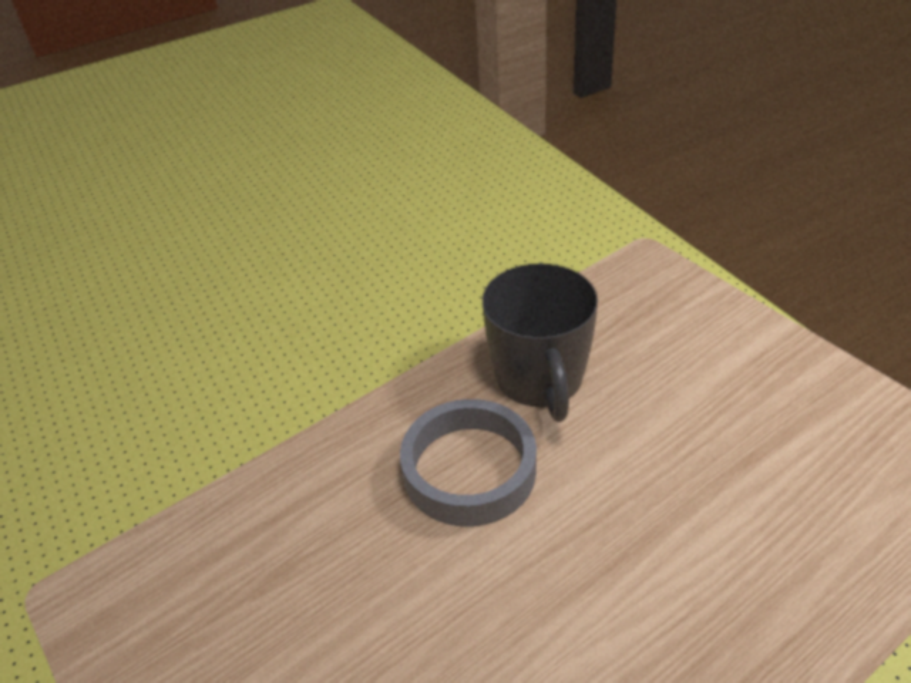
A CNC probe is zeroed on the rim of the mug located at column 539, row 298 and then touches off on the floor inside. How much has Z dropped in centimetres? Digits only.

7.2

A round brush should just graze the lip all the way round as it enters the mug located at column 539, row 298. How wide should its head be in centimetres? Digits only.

8.0

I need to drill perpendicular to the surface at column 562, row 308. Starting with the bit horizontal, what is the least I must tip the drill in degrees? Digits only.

6

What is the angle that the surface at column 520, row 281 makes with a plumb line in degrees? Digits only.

3

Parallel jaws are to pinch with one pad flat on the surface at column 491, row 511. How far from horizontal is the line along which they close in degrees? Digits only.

0

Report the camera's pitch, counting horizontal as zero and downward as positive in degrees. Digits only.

43

